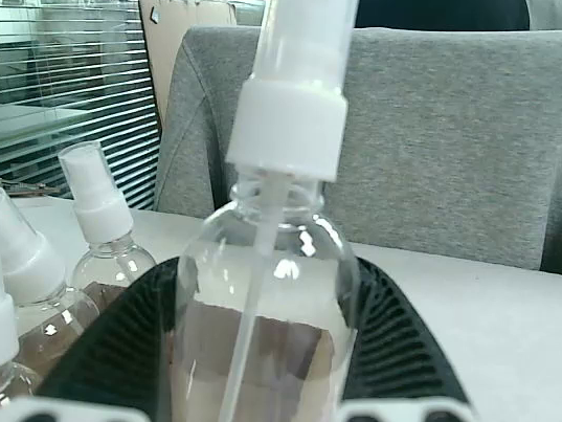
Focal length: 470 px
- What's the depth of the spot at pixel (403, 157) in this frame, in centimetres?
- Around 37.9 centimetres
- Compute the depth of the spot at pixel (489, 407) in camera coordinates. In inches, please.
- Around 10.4 inches
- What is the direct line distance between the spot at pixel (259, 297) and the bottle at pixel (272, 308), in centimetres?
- Around 0.4 centimetres
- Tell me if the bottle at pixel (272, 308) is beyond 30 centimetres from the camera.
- Nope
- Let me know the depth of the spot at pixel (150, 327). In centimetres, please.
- Around 10.2 centimetres
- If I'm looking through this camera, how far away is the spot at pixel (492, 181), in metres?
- Around 0.362 metres
